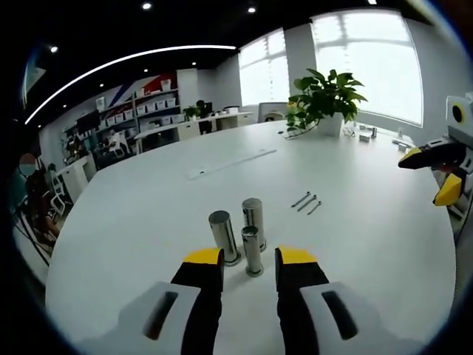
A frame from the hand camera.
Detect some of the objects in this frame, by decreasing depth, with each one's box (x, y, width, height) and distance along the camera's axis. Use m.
1. white storage bin: [171, 114, 14, 10]; 4.358 m
2. white storage bin: [160, 116, 11, 10]; 4.317 m
3. white storage bin: [166, 98, 10, 9]; 4.209 m
4. white storage bin: [156, 101, 10, 9]; 4.041 m
5. white storage bin: [161, 79, 10, 13]; 3.933 m
6. white storage bin: [146, 102, 10, 11]; 3.876 m
7. white storage bin: [137, 105, 9, 11]; 3.680 m
8. green potted plant: [183, 106, 17, 15]; 3.013 m
9. white desk: [135, 112, 117, 42]; 2.581 m
10. green potted plant: [286, 69, 81, 67]; 0.606 m
11. silver metal cylinder: [242, 198, 25, 54]; 0.146 m
12. silver metal cylinder: [242, 226, 22, 51]; 0.140 m
13. silver metal cylinder: [208, 211, 33, 55]; 0.133 m

